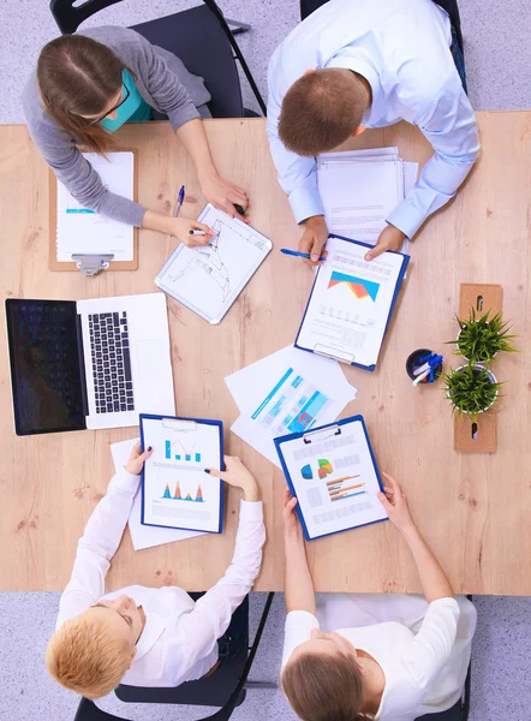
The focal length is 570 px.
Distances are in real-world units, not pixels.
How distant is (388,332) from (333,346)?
0.43ft

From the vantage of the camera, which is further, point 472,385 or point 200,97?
point 200,97

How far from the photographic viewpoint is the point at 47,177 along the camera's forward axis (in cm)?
136

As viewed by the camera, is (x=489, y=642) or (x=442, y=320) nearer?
(x=442, y=320)

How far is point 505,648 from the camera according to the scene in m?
1.85

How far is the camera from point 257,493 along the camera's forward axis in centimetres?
129

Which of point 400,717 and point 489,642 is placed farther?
point 489,642

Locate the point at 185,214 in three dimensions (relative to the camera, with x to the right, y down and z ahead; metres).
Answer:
(-0.19, -0.35, 1.35)

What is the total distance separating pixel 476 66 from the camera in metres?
1.91

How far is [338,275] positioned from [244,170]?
0.34 metres

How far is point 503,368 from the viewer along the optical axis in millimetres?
1253

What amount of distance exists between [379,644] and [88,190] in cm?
121

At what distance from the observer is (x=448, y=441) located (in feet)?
4.17

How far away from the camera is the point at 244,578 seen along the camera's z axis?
1.27 m

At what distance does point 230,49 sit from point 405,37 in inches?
23.4

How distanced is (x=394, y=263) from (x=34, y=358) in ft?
2.68

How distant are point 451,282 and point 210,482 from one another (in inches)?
27.8

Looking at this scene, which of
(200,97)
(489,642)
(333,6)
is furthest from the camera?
(489,642)

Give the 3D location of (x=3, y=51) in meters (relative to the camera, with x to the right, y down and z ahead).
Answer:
(-0.96, -1.13, 2.08)

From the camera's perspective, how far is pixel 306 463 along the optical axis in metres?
1.28

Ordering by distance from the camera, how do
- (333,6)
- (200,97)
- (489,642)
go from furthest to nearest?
(489,642) → (200,97) → (333,6)

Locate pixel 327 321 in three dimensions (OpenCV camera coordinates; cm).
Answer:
(14, -9, 128)

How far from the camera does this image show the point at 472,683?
1826mm
